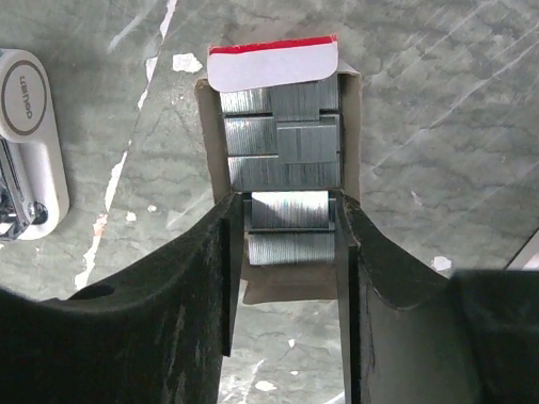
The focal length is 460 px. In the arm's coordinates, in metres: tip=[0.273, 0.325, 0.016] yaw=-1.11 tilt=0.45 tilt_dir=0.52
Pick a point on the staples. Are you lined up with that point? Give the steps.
Staples: pixel (283, 135)
Going straight down, the gripper lands at: (291, 207)
Gap right in the picture ≈ -0.003 m
Gap up in the picture ≈ 0.026 m
Picture right, in the arm's axes = (cos(yaw), sin(yaw)) = (cos(-1.11), sin(-1.11)) = (0.445, -0.896)
Picture up, in the arm's axes = (-sin(yaw), cos(yaw)) = (0.896, 0.445)
Move = gap right · picture right + gap up · picture up = -0.003 · (0.445, -0.896) + 0.026 · (0.896, 0.445) = (0.022, 0.014) m
New position = tip + move = (0.273, 0.325) + (0.022, 0.014) = (0.295, 0.339) m
Length of the move = √(0.022² + 0.014²) = 0.026 m
Lined up (within 0.02 m)? 0.026 ≥ 0.02, so no
